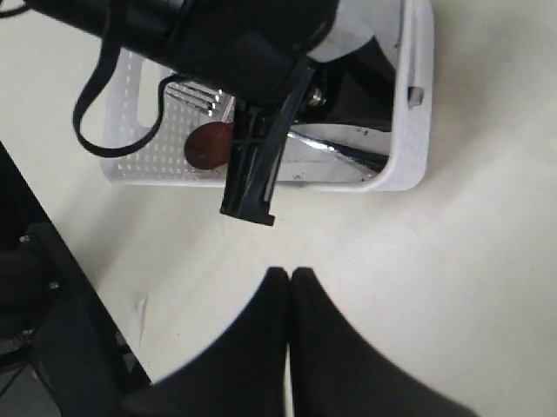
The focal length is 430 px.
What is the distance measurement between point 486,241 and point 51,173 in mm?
469

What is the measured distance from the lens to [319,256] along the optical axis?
1.068 feet

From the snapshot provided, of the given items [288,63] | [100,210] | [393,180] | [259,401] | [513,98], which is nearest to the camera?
[259,401]

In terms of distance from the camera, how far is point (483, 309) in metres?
0.266

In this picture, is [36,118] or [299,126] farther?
[36,118]

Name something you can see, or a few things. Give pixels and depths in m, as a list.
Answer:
- fork [187,94]: 0.380 m
- knife [339,149]: 0.319 m
- dark brown spoon [208,144]: 0.357 m

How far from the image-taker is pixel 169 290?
404 mm

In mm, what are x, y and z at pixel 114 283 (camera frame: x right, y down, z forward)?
(-168, 96, 445)

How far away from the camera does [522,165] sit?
26.0 centimetres

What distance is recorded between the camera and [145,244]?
0.424 metres

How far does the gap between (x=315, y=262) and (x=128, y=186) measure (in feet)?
0.731

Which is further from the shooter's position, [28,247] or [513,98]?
[28,247]

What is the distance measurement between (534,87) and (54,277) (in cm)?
48.3

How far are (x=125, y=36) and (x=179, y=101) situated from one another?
0.212 meters

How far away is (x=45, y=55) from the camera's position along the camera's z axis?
53.1cm

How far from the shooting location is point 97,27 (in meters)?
0.172

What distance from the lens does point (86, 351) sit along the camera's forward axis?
0.471 meters

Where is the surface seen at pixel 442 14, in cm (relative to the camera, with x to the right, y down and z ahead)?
(11.0, -11.8, 28.9)
